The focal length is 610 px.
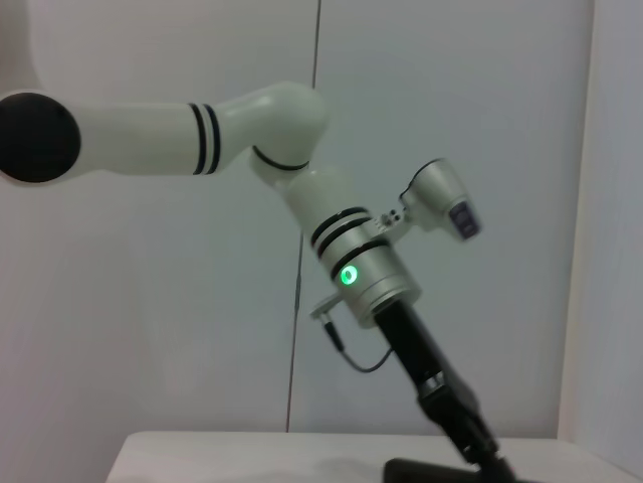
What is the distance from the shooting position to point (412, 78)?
798mm

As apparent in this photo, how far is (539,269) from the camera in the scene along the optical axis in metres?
0.839

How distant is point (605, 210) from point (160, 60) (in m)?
0.592

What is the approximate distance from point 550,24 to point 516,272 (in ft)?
1.092

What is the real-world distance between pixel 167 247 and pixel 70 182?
13.9 cm

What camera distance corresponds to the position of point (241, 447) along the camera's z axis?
73.9cm

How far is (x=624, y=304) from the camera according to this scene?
0.743m

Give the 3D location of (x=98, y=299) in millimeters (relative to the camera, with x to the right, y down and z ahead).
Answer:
(-288, 71, 771)

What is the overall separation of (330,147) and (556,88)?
317 millimetres

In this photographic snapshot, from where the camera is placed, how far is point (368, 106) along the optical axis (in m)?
0.793

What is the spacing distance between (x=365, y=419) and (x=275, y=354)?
15.1cm

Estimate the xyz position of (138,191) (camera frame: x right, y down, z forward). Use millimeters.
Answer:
(-239, -65, 768)

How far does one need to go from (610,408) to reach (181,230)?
57.9 cm

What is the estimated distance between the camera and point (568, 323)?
2.780 ft

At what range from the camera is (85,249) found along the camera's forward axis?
0.765 m

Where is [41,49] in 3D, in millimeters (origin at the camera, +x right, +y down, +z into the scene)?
(-343, -232, 736)

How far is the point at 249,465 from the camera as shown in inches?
26.89

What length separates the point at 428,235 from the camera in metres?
0.817
